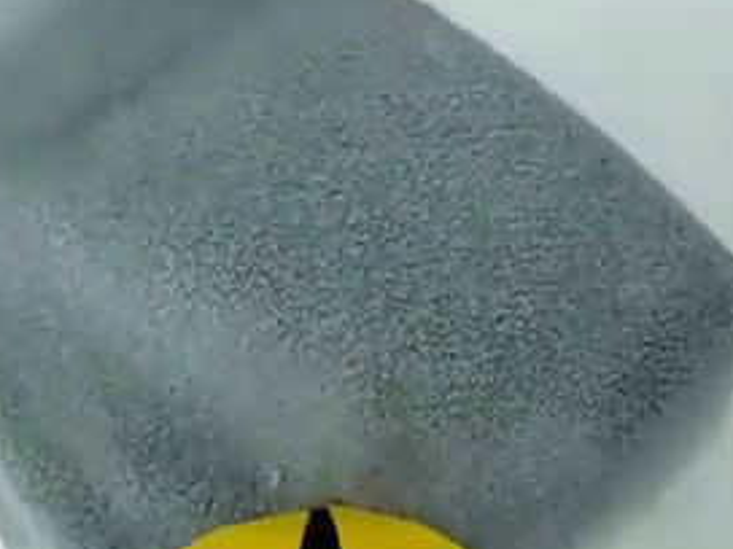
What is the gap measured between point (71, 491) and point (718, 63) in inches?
10.17

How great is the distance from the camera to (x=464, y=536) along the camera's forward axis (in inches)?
4.26

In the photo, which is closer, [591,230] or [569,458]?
[569,458]

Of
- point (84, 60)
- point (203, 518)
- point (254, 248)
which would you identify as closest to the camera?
point (203, 518)

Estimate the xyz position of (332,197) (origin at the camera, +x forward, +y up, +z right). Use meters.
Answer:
(0.137, 0.018, -0.008)

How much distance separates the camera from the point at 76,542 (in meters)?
0.10

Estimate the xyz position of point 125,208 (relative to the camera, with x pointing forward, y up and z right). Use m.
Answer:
(0.135, 0.016, -0.061)

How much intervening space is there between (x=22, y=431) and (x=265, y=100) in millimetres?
106

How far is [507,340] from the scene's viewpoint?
0.12 m

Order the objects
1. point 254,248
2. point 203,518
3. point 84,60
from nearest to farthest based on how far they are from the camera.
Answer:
point 203,518 < point 254,248 < point 84,60

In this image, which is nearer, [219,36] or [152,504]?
[152,504]

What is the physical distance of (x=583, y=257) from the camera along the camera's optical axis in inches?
5.19

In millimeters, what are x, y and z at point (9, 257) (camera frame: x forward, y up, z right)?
(131, 4, -94)

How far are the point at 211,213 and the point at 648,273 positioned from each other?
10.9 centimetres

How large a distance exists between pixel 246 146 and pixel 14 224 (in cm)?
6.8

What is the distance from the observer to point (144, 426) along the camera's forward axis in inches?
4.55

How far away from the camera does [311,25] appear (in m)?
0.16

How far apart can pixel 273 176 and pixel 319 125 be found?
1.9cm

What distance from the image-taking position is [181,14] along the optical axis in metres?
0.16

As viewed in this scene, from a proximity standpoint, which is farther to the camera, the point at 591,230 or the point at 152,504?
the point at 591,230

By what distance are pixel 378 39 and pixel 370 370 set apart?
9.6 cm

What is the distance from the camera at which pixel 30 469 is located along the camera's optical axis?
110mm

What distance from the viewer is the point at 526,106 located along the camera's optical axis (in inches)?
5.89
